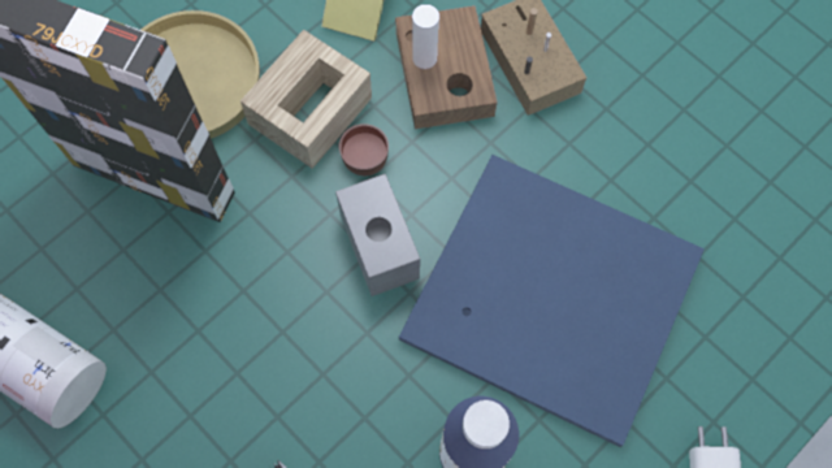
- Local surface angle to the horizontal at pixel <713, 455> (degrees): 1
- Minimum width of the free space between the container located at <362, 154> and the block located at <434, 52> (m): 0.030
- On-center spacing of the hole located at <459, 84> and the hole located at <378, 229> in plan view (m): 0.165
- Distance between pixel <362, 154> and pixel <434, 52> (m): 0.112
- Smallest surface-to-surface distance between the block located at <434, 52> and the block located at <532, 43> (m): 0.004
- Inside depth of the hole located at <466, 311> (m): 0.005
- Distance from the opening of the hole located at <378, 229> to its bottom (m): 0.019
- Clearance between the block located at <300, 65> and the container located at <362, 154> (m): 0.008
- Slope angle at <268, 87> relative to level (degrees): 0
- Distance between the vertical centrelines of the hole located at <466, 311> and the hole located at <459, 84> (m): 0.208
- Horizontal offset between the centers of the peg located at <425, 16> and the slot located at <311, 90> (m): 0.109
